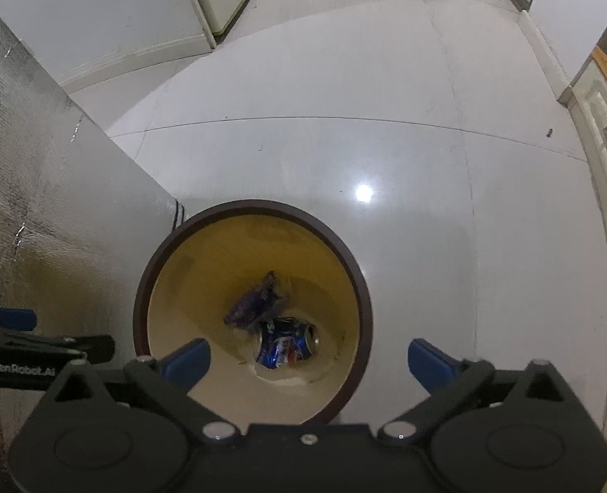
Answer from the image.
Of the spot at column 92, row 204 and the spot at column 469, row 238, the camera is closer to the spot at column 92, row 204.
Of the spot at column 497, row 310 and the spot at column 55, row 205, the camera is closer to the spot at column 55, row 205.
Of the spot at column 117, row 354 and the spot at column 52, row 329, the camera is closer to the spot at column 52, row 329.
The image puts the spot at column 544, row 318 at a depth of 18.2 in.
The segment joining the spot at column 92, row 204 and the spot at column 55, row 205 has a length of 2.9 in.
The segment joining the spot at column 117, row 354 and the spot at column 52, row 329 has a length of 5.9 in.
